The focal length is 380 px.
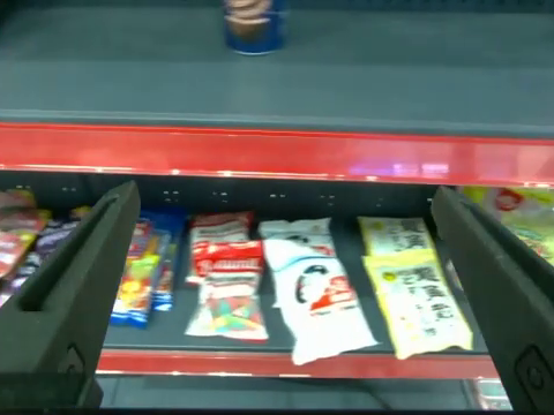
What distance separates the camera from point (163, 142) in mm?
312

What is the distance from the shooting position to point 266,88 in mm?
359

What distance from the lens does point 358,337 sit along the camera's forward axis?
594 mm

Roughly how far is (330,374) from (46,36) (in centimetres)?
61.9

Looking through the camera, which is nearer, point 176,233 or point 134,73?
point 134,73

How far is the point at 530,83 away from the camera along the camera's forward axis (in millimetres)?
383

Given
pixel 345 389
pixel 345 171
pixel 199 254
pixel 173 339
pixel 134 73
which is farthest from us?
pixel 345 389

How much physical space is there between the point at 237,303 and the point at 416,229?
38.0 centimetres

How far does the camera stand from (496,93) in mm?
364

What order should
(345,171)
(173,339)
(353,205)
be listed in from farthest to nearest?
(353,205) > (173,339) > (345,171)

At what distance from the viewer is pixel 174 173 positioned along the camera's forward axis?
0.32m

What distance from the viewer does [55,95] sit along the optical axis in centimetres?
34.6

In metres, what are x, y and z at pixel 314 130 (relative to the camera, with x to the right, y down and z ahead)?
(0.030, -0.063, 0.316)

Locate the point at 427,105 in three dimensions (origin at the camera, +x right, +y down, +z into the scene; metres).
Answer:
(0.132, -0.090, 0.342)

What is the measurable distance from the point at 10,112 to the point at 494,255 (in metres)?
0.38

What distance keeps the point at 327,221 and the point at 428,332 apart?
0.27 m

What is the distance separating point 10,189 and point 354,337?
729 millimetres

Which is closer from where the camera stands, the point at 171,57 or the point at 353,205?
the point at 171,57

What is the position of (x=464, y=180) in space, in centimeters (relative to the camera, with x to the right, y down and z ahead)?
(15.6, -2.2, 32.3)

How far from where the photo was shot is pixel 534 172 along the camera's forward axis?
32.3 cm

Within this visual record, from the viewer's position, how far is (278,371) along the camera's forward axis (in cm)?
60.0

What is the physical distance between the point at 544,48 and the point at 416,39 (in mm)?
142
